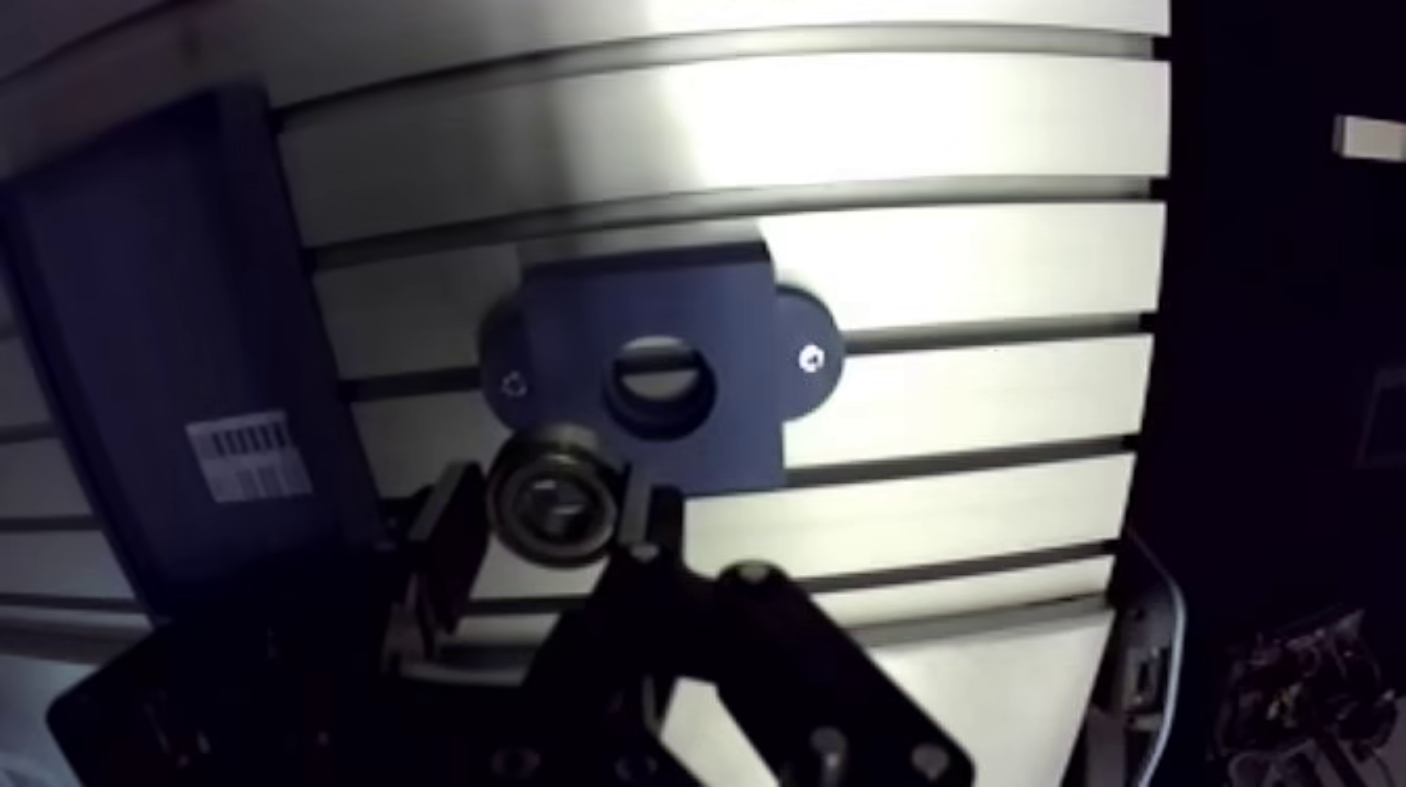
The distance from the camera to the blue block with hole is 10.3 inches.
